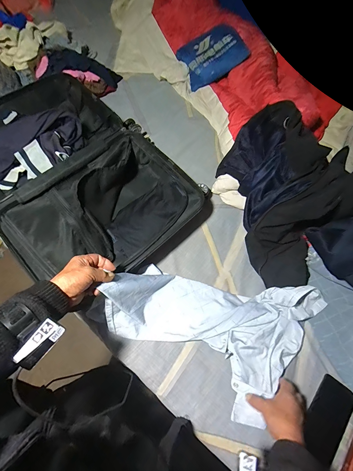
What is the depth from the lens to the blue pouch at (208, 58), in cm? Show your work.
Opposite edges: (189, 84), (248, 48)
Physical size parallel to the image plane ≈ 27.1 cm
Size in the image = √((248 - 189)² + (84 - 48)²) = 69 px
Focal length ≈ 230 px
Distance = focal length · physical size / size in the image = 230 · 27.1 / 69 = 90.3 cm
